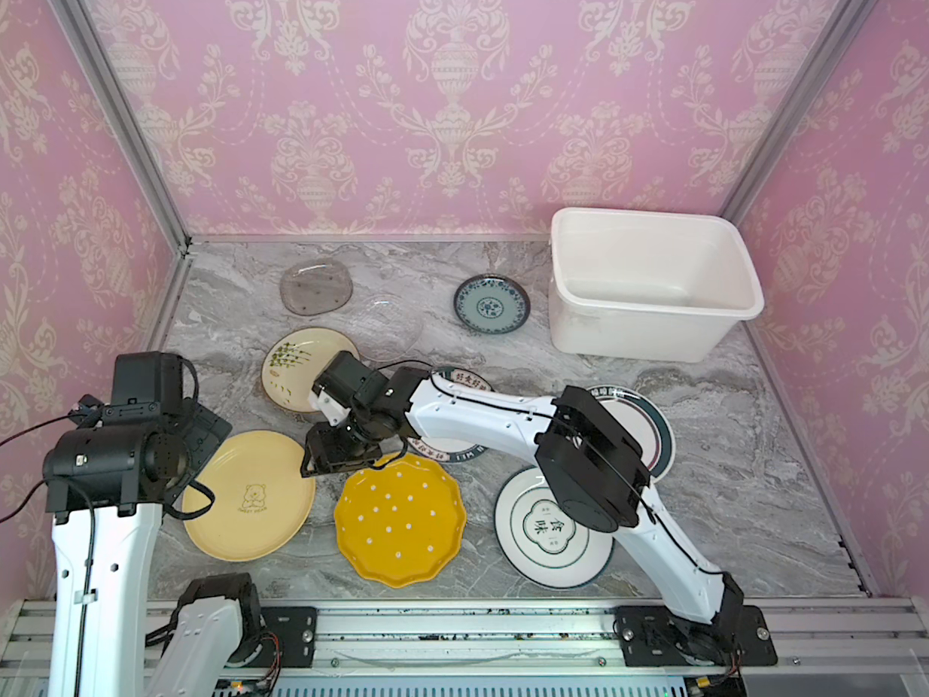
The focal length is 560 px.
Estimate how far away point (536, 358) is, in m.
1.040
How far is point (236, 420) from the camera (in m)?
0.965
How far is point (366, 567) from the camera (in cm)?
80.4
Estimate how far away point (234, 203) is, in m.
1.203
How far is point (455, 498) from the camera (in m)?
0.860
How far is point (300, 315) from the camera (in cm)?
109.3
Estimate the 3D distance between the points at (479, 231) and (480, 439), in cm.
72.1
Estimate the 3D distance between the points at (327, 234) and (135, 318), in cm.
43.0
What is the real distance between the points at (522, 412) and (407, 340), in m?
0.501
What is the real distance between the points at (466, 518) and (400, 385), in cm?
28.8
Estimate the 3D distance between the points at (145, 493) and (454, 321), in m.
0.722
